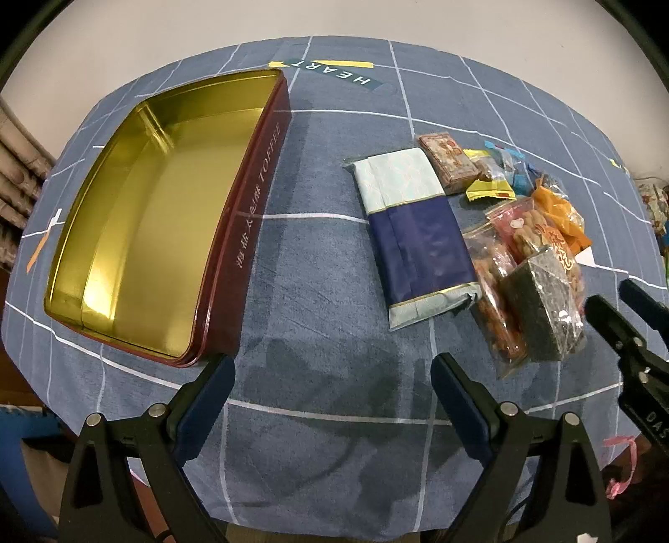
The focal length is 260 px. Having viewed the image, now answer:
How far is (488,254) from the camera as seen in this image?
147mm

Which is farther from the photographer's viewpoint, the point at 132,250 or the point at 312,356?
the point at 132,250

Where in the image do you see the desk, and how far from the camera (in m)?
[326,293], 0.155 m

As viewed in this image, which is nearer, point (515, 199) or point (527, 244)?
point (527, 244)

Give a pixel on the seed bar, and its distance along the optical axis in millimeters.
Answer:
[542, 307], 100 millimeters

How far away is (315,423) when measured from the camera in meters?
0.133

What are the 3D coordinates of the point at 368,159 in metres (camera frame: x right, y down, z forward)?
(0.025, -0.089, 0.168)

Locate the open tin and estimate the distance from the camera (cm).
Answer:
(138, 234), 17.1 cm

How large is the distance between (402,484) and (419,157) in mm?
216

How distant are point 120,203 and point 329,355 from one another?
245 mm

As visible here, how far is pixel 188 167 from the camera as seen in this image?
0.190 metres

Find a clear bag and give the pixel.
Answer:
[496, 301]

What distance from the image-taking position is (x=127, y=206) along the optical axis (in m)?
0.180

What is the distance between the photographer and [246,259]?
0.150 m

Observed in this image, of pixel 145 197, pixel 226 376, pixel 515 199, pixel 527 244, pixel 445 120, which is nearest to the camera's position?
pixel 226 376

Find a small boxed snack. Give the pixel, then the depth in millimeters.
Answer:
(450, 161), 159 millimeters

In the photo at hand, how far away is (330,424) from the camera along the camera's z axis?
133 mm

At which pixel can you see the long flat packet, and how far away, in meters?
[414, 234], 0.144 meters

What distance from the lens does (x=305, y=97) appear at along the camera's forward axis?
216mm

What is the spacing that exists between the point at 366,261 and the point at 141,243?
0.181m

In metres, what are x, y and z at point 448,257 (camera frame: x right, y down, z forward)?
(0.065, -0.015, 0.136)

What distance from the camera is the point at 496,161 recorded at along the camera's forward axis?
166 millimetres

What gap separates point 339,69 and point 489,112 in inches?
7.45
